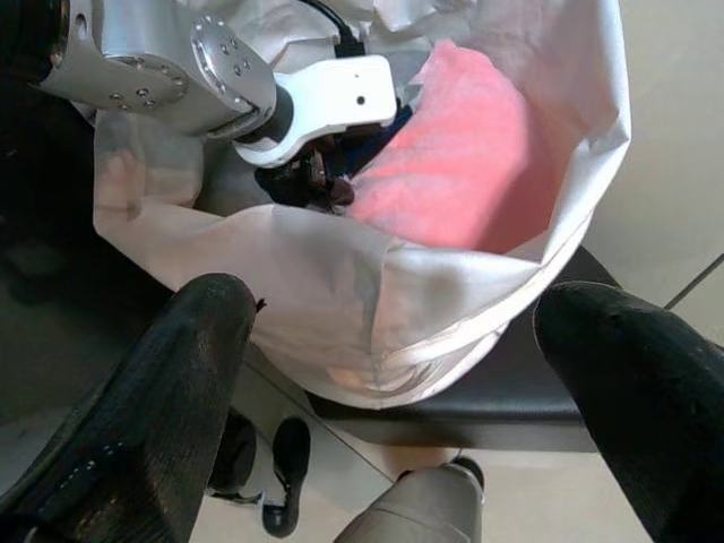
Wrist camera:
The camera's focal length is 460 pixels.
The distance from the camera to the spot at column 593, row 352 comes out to 8.0 centimetres.
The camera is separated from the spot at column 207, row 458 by 7.7 centimetres.
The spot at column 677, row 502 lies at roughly 6.3 centimetres from the camera.
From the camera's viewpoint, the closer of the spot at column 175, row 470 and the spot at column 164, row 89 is the spot at column 175, row 470.
